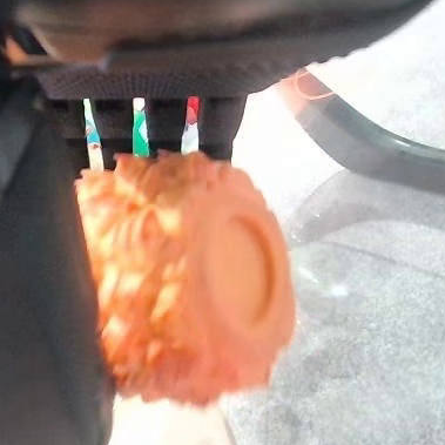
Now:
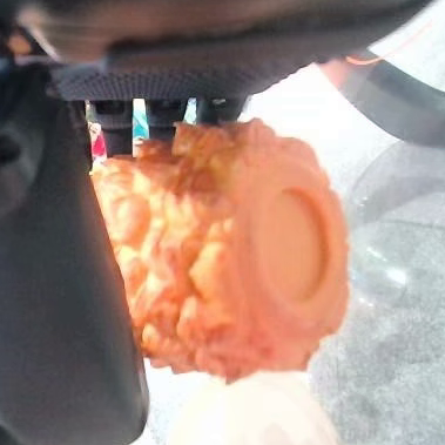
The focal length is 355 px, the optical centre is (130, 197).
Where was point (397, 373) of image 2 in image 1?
[320, 387]
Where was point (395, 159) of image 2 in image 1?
[338, 185]
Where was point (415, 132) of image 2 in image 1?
[358, 163]
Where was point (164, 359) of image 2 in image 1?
moved
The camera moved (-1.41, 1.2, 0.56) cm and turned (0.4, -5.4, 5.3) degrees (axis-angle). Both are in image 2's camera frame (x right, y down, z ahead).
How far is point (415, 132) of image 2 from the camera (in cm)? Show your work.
In image 1: (358, 163)
Lens distortion: small
With the camera's turn undone = (358, 163) rotated by (-0.4, 5.4, -5.3) degrees = (404, 139)
Shift in x = 404 - 415 = -11 px
Pixels from centre = 404 - 130 = 274 px
Depth = (focal length * move right - pixels from centre * move ahead) / shift = (355 * (-1.41) - 274 * 0.56) / (-11) = (-500.55 - 153.44) / (-11) = -653.99 / (-11) = 59.5 cm
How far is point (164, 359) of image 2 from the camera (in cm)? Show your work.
In image 1: it moved, so can't triangulate
Depth: about 9.0 cm
